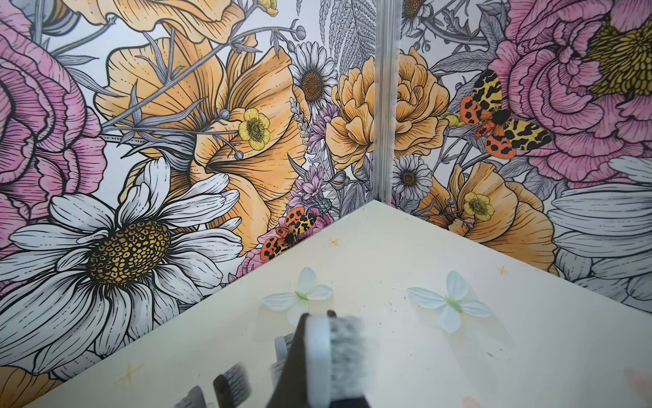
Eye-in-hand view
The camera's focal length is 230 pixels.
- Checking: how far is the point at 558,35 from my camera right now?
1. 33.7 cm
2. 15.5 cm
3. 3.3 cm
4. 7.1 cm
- 1
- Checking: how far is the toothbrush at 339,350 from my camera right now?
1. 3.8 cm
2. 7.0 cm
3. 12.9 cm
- 2
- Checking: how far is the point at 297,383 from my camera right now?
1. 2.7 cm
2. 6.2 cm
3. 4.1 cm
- 2
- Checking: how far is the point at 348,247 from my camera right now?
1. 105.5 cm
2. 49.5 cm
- 2
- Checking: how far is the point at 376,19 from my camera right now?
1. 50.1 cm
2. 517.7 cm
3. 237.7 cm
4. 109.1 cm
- 1
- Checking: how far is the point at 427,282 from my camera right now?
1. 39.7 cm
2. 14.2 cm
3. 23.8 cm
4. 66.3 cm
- 1
